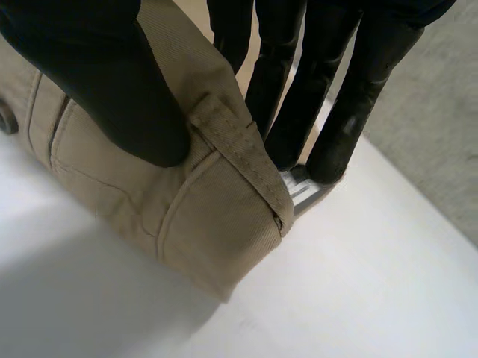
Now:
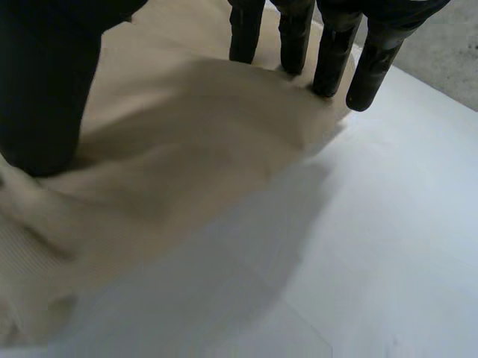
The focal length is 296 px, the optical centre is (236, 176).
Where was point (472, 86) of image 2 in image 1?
[372, 122]
